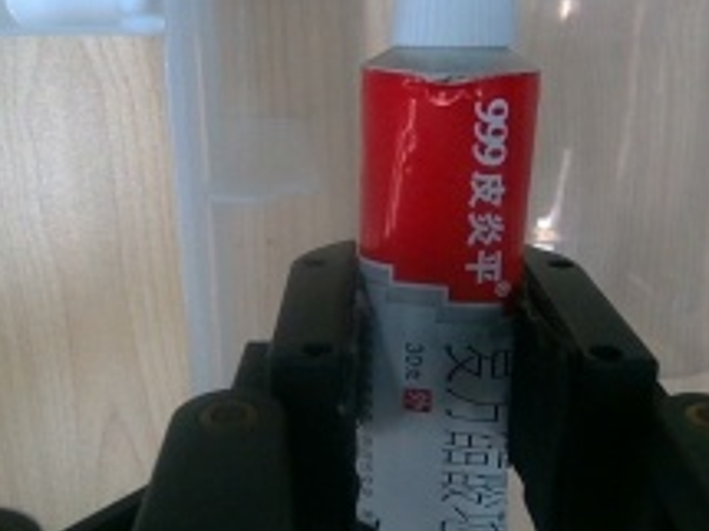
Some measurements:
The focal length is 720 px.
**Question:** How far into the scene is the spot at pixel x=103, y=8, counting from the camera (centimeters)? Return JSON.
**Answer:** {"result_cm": 13.0}

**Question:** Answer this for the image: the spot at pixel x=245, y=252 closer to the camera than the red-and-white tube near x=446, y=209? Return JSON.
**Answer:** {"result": false}

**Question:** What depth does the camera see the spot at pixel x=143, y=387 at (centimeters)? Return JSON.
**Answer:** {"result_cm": 23.8}

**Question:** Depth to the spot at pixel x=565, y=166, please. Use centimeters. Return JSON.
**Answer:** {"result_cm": 22.6}

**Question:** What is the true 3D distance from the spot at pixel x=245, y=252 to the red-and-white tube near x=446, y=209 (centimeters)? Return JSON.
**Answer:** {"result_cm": 14.6}

